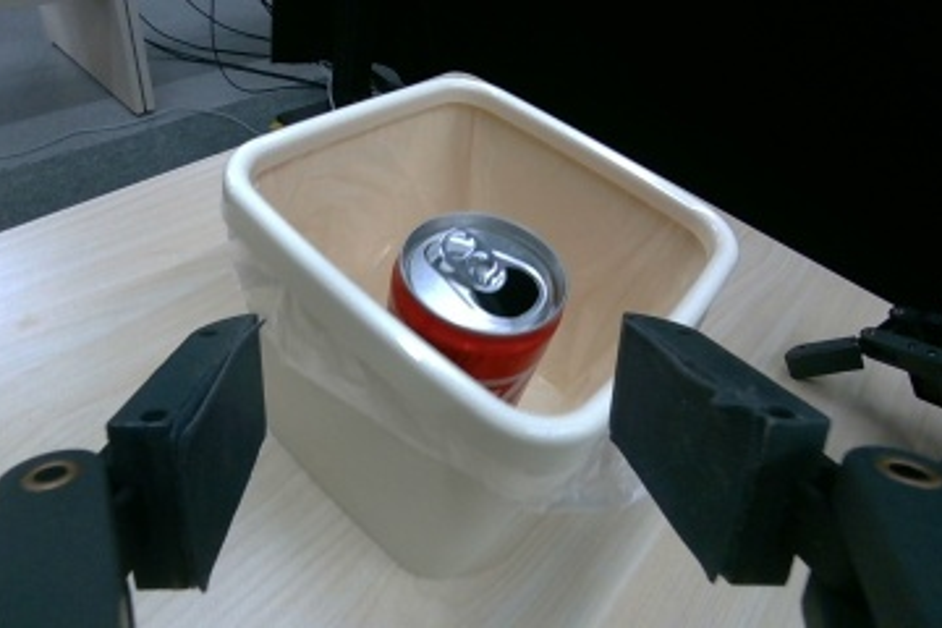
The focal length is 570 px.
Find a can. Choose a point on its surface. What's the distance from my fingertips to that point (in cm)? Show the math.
Where the fingertips would meet: pixel (446, 352), depth ~ 11.4 cm
Can: pixel (477, 281), depth ~ 17.9 cm
Forward = object depth - fingertip depth = 17.9 - 11.4 = 6.5 cm
Right of the fingertips ~ 1.5 cm
Down from the fingertips ~ -1.8 cm
Total distance = sqrt(forward**2 + right**2 + down**2) = sqrt(6.5**2 + 1.5**2 + (-1.8)**2) = 6.9 cm
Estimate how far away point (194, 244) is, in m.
0.386
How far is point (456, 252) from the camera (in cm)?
18.5
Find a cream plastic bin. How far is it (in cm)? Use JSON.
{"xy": [440, 464], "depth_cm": 18.4}
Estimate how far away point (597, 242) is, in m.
0.274
